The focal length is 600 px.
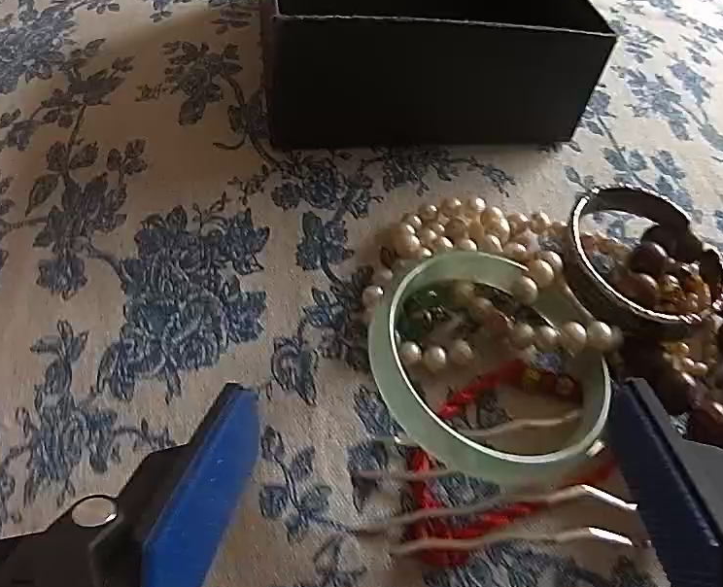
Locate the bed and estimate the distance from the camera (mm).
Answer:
(1, 256), 176 mm

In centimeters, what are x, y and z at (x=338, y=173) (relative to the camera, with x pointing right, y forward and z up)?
(-0.9, 21.5, 4.3)

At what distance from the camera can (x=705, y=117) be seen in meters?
0.274

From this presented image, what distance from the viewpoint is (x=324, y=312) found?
18.0 cm

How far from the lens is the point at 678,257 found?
0.614 feet

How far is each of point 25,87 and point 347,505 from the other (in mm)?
218

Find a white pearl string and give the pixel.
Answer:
(487,236)

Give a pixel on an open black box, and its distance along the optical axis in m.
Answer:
[429, 71], 0.196 m

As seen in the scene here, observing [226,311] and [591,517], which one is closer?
[591,517]

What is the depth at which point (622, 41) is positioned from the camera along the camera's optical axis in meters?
0.307

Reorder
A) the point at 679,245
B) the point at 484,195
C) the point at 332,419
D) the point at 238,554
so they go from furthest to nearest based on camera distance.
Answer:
the point at 484,195, the point at 679,245, the point at 332,419, the point at 238,554

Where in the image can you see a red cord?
(477, 524)

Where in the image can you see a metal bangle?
(642,275)

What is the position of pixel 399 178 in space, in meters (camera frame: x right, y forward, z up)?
(0.014, 0.217, 0.042)

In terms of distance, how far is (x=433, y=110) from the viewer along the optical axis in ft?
0.694

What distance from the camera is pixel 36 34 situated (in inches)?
9.81

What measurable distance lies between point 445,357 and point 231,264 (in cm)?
7.2

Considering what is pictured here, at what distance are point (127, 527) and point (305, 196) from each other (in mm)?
147

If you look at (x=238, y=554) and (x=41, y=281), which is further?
(x=41, y=281)

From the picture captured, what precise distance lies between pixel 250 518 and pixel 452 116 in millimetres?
156

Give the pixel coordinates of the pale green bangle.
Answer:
(487, 354)

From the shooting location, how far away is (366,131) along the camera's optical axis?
21.5 cm

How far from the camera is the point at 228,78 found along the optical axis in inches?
9.44
